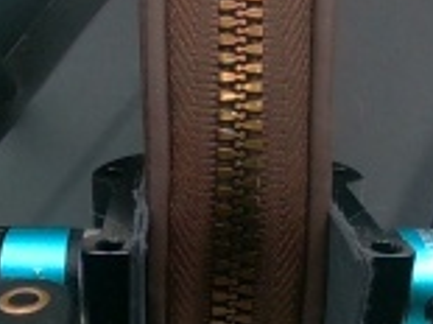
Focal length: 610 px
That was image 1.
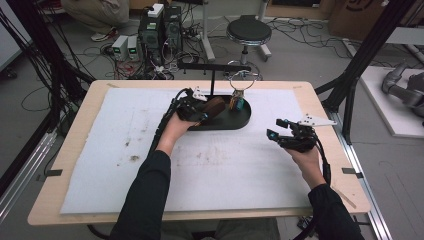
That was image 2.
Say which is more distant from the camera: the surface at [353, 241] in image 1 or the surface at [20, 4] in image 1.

the surface at [20, 4] in image 1

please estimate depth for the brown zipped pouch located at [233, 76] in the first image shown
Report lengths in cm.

about 8cm

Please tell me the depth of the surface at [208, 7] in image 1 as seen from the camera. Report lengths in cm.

about 8cm

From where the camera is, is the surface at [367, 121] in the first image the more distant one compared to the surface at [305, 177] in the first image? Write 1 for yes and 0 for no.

1

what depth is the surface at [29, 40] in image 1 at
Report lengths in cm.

about 21cm

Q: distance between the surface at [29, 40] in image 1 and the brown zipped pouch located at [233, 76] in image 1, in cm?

about 15cm

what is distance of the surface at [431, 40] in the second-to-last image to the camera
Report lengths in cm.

about 20cm

